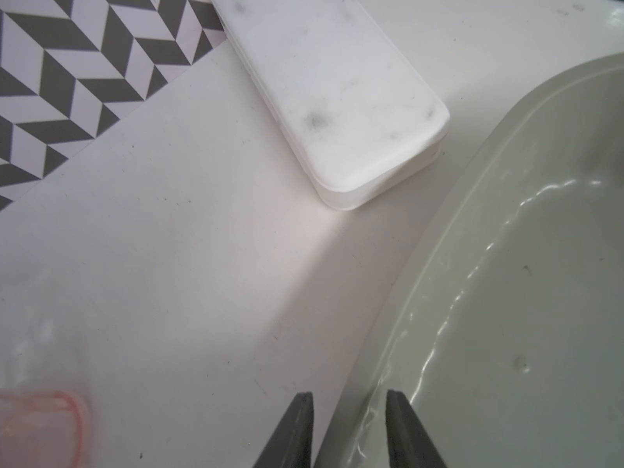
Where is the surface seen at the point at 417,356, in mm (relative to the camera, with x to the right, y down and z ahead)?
(52, 57, 127)

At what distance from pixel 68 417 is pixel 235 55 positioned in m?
0.27

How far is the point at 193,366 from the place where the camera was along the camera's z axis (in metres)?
0.16

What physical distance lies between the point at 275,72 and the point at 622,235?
226 mm

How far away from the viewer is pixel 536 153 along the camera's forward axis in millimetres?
124

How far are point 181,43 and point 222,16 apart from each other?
0.05m

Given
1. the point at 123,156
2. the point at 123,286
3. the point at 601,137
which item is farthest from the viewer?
the point at 123,156

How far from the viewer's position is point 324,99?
17.7cm

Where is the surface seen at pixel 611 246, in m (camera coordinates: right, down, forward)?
(0.157, 0.006, 0.129)

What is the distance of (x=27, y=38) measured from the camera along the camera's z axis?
195 mm

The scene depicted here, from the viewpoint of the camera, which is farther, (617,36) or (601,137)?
(617,36)

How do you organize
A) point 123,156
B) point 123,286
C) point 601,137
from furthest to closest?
point 123,156
point 123,286
point 601,137

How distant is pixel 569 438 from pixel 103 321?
262 mm

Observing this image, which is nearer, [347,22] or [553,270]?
[553,270]

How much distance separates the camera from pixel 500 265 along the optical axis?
0.14 m

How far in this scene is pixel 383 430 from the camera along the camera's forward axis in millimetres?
102

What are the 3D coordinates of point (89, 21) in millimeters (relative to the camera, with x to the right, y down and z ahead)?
(-168, -151, 210)

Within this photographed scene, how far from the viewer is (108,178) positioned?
0.22m

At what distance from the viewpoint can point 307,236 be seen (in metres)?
0.17

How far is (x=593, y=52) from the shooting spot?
18.9 centimetres

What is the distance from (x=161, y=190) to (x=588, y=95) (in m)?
0.25

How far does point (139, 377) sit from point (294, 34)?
0.791 ft
